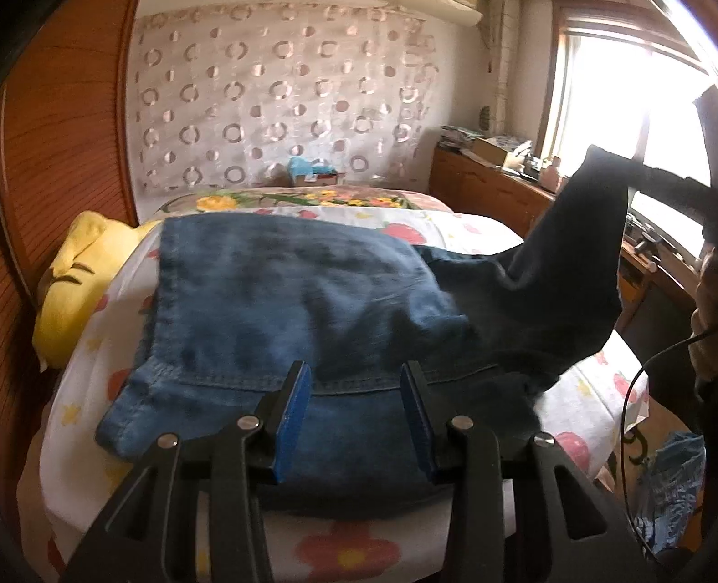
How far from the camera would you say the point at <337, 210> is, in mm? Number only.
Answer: 463
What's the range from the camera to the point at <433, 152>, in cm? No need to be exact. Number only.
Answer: 210
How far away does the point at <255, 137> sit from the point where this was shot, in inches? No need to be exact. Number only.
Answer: 65
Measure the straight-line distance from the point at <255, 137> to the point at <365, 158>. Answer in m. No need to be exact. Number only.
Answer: 0.84
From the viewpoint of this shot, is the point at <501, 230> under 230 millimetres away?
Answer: No
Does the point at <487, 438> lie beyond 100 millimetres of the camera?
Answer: No
